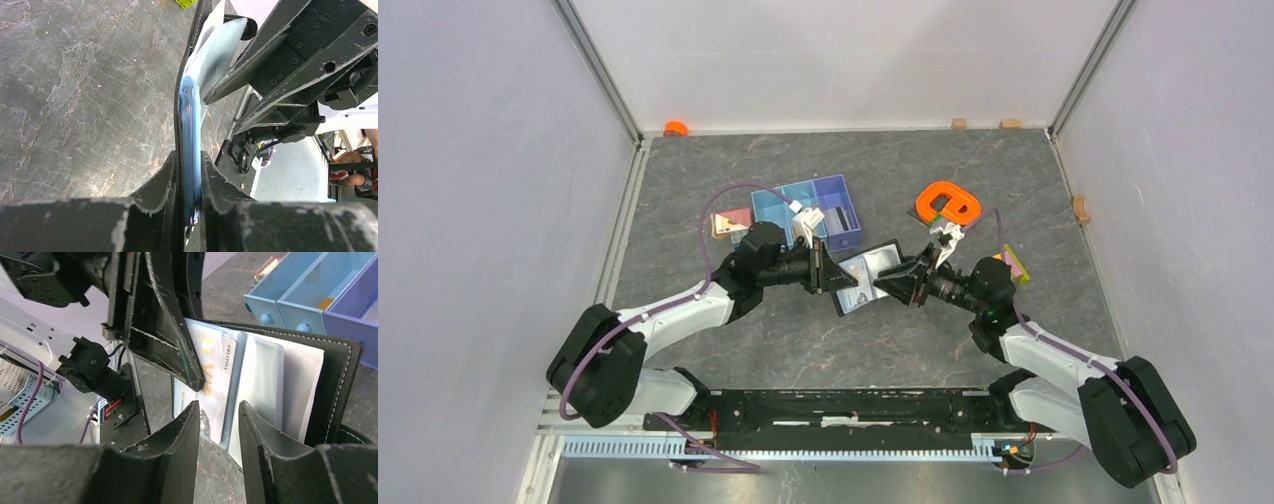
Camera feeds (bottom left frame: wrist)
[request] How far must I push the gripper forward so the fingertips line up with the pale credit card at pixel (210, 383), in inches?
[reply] 1.0 in in the pointing direction.
